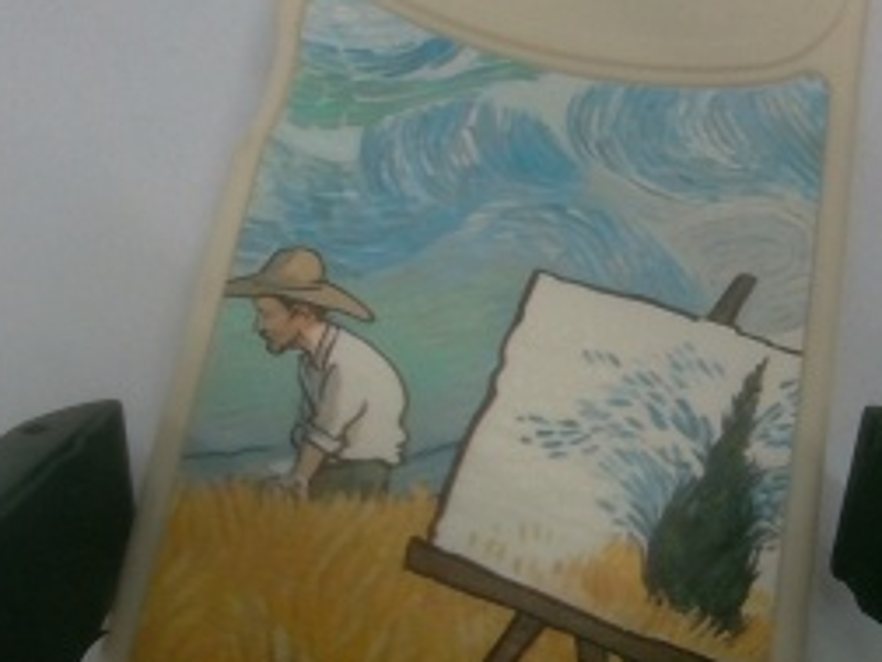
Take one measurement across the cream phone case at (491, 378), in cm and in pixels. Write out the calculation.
Actual size ≈ 8.4 cm
Edge pixels: (190, 350), (824, 409)
Size in pixels = √((824 − 190)² + (409 − 350)²) = 637 px
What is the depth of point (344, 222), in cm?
9.7
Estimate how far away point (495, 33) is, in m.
0.106
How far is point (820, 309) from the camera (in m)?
0.106
